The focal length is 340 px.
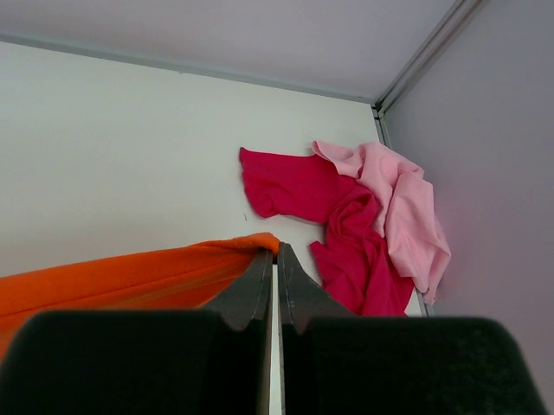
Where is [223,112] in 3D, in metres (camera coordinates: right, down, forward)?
(-0.098, -0.178, 0.605)

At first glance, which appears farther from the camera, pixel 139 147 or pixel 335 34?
pixel 335 34

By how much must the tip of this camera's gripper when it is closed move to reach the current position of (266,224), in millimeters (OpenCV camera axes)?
(-18, 2, 389)

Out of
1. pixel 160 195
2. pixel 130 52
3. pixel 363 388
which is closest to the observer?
pixel 363 388

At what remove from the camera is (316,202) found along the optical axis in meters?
0.552

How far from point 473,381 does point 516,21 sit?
0.652 metres

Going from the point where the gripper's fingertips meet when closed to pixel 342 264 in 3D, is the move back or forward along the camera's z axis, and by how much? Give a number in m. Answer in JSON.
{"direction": "forward", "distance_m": 0.348}

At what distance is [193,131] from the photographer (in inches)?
22.36

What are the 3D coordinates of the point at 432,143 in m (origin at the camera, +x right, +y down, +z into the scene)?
(0.296, -0.132, 0.645)

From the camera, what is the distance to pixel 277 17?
57.1 cm

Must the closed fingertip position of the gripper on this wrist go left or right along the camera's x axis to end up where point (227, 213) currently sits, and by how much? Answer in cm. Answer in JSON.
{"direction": "left", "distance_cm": 7.7}

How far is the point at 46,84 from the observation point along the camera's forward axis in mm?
520

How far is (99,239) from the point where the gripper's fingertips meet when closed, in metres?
0.383

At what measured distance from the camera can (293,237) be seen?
54.4 cm

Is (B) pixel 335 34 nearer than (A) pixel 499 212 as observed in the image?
No

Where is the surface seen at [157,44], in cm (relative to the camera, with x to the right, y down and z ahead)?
(-21.5, -29.7, 59.4)

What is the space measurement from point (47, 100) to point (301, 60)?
44.3cm

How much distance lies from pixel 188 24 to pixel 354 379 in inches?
25.62

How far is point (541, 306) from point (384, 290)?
0.200m

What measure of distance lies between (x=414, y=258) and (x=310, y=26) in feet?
1.435

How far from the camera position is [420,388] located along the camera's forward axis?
0.029 m

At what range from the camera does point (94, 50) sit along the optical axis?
582mm

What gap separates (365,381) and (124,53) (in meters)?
0.701

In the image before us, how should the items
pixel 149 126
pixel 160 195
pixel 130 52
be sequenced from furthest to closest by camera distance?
pixel 130 52 → pixel 149 126 → pixel 160 195

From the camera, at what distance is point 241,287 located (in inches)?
3.74

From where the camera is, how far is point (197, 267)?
18.6cm

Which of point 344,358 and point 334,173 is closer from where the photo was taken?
point 344,358
